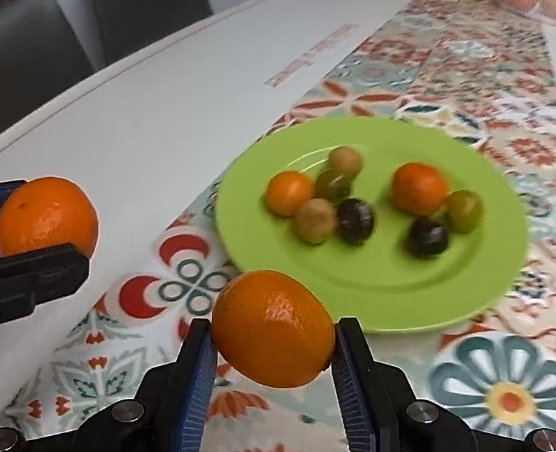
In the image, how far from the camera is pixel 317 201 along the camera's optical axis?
0.272m

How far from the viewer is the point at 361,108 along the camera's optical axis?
42.6 centimetres

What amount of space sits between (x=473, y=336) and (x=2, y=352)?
0.287 meters

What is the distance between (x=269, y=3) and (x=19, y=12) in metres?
0.530

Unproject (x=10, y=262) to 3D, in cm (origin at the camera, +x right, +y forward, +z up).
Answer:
(-7.3, 10.1, -1.0)

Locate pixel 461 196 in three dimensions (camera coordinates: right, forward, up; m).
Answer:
(0.124, 0.274, 0.020)

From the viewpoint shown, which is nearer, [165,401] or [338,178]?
[165,401]

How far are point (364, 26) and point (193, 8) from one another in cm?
69.5

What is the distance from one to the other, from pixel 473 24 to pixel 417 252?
2.118 ft

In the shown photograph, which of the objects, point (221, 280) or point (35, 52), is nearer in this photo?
point (221, 280)

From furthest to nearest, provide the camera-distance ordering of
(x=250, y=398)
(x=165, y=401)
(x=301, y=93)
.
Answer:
1. (x=301, y=93)
2. (x=250, y=398)
3. (x=165, y=401)

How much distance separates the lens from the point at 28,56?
0.739 metres

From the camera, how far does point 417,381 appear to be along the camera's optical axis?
0.210 meters

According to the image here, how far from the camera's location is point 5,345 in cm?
22.7

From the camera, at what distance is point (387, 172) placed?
1.090 feet

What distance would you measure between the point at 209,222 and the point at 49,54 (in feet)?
2.402

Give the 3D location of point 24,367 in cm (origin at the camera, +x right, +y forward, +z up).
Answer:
(-15.2, 21.7, -8.6)

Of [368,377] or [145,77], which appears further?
[145,77]

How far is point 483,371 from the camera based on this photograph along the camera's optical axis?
21.1cm

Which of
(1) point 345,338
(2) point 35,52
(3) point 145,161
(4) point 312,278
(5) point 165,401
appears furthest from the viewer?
(2) point 35,52

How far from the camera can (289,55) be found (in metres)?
0.542

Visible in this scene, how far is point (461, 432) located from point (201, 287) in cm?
21.2

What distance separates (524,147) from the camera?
371 millimetres
